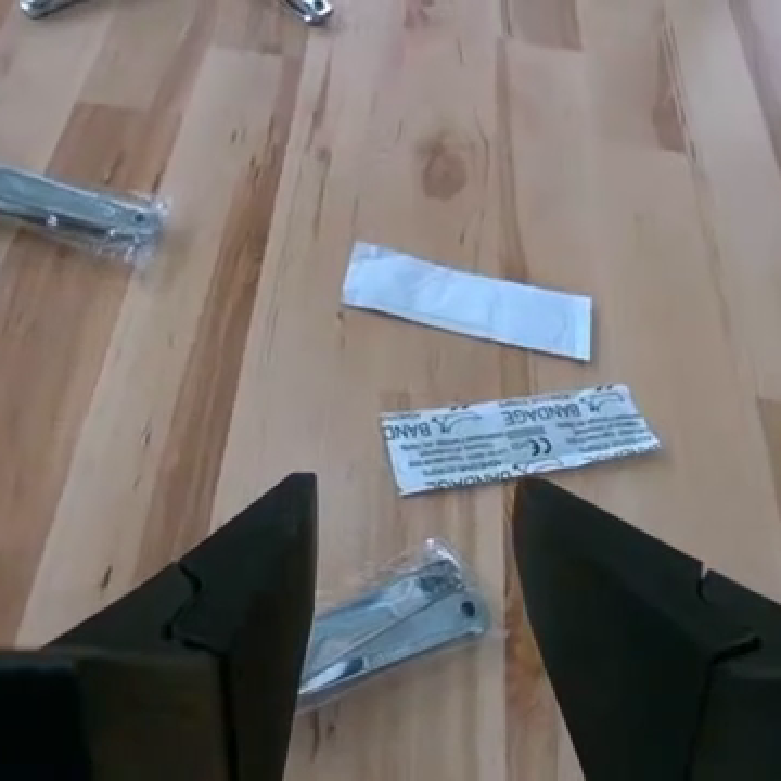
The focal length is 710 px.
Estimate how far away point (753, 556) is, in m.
0.220
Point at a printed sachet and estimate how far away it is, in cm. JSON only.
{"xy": [517, 441], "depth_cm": 22.9}
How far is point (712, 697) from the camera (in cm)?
5.8
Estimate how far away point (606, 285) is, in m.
0.269
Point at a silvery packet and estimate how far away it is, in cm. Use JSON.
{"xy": [382, 619], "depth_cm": 19.3}
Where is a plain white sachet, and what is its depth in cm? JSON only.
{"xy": [469, 302], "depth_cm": 25.6}
